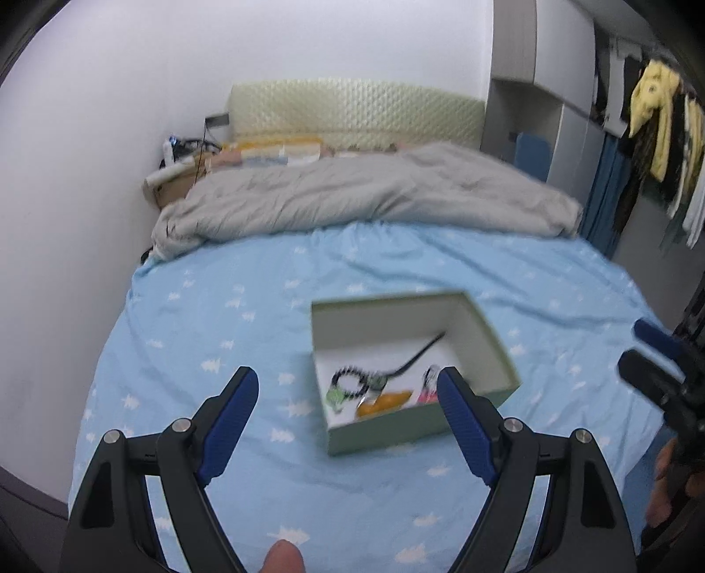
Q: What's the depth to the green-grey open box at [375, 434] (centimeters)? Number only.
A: 27.3
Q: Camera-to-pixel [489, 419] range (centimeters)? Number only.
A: 7.5
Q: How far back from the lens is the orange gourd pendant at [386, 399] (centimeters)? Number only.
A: 35.1
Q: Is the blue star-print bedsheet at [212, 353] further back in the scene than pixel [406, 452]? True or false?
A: True
